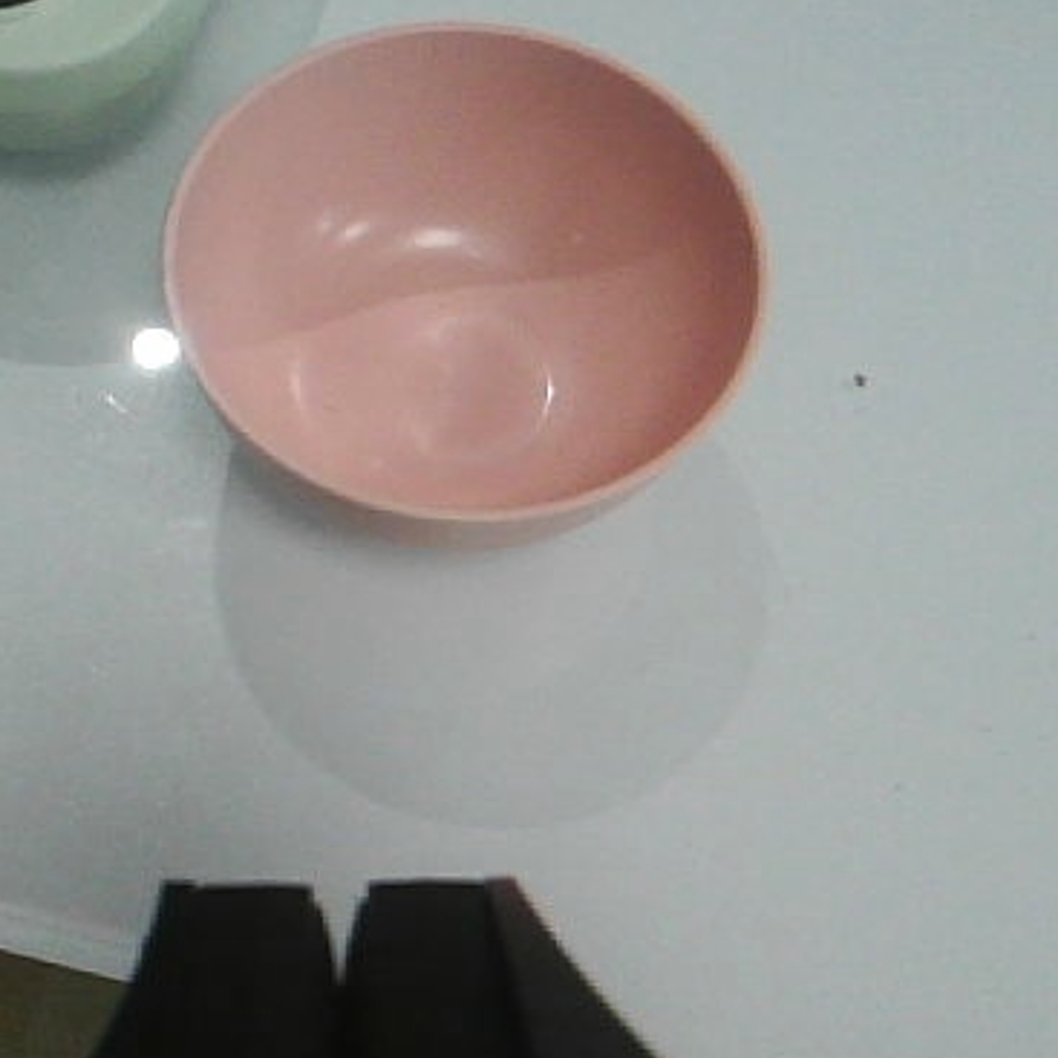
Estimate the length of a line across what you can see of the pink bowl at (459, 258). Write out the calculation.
True span ≈ 13.4 cm
Opposite edges: (168, 273), (762, 273)
Span in the image = 762 − 168 = 594 px
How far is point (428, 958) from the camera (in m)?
0.100
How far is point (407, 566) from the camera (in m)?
0.350
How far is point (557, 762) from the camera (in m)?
0.328
